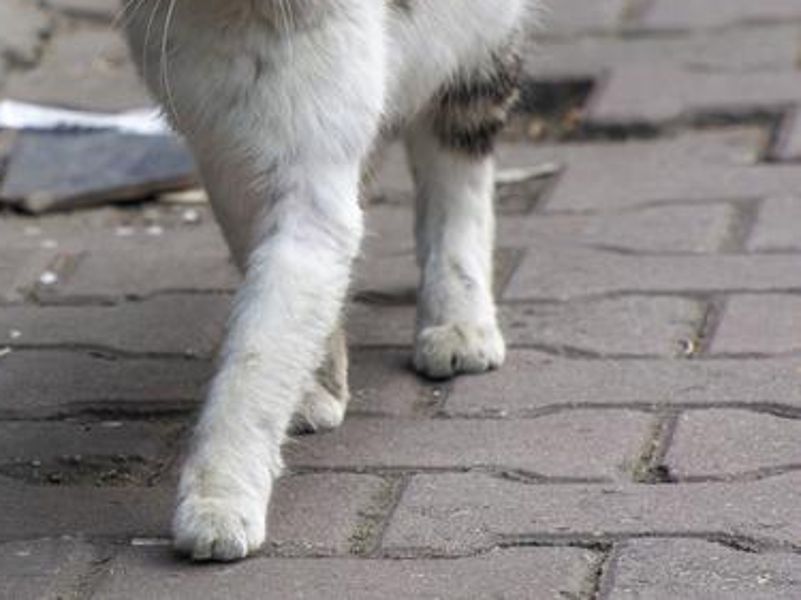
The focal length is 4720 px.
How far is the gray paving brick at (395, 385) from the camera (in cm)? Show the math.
Edges: (350, 385), (440, 386)
Actual size ≈ 15.7 cm
Size in pixels = sqrt((440 - 350)^2 + (386 - 385)^2) = 90 px
Depth = focal length * actual size / size in pixels = 4720 * 15.7 / 90 = 823.4 cm
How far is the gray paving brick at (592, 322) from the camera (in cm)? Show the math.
Edges: (505, 326), (701, 326)
Actual size ≈ 35.2 cm
Size in pixels = 701 - 505 = 196 px
Depth = focal length * actual size / size in pixels = 4720 * 35.2 / 196 = 847.7 cm
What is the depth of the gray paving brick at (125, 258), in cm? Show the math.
Edges: (38, 291), (235, 277)
Actual size ≈ 39.4 cm
Size in pixels = sqrt((235 - 38)^2 + (291 - 277)^2) = 197 px
Depth = focal length * actual size / size in pixels = 4720 * 39.4 / 197 = 944.0 cm
